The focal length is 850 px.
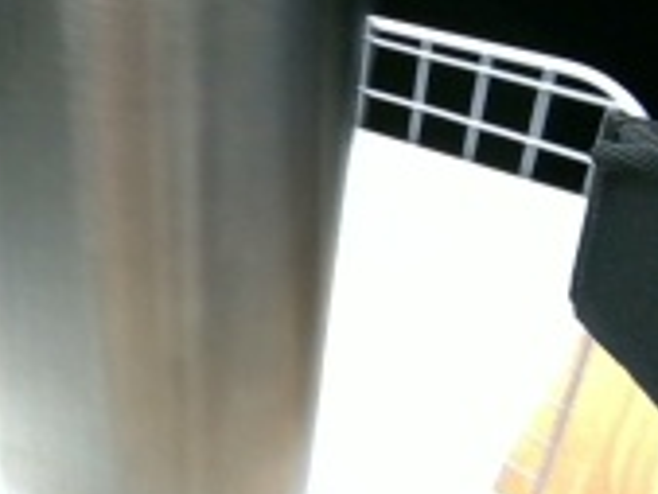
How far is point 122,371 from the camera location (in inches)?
5.25

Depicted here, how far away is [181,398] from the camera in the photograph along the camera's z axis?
0.460 ft

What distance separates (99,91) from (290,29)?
28mm

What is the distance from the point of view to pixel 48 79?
104 mm

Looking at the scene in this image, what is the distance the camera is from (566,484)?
1.668ft

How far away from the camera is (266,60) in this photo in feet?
0.38

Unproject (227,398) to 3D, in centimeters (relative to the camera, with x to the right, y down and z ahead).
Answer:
(-1.8, 2.6, 14.6)

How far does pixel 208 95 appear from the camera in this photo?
11.2cm

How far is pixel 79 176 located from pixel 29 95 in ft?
0.04

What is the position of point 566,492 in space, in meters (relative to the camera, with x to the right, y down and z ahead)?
(0.125, 0.132, 0.503)

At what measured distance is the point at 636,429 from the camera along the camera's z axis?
0.55 m

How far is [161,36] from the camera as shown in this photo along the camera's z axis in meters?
0.10

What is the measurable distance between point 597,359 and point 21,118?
0.54 m

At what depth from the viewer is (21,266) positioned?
0.12 meters

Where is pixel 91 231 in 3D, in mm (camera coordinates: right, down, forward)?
(-34, -2, 118)
